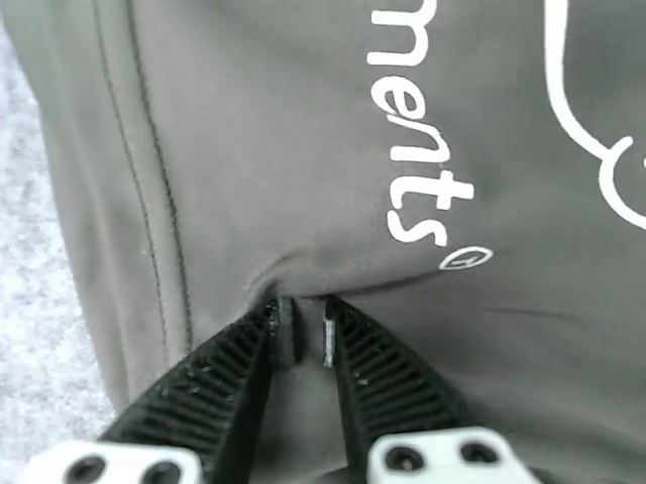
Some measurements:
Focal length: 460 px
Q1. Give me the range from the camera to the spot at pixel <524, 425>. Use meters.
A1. 0.144 m.

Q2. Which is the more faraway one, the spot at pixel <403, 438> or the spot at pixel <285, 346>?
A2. The spot at pixel <285, 346>.

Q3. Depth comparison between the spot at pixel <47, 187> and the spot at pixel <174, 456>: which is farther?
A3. The spot at pixel <47, 187>.

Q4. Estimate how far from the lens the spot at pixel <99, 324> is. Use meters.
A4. 0.138 m.

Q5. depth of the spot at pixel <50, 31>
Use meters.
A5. 0.118 m.

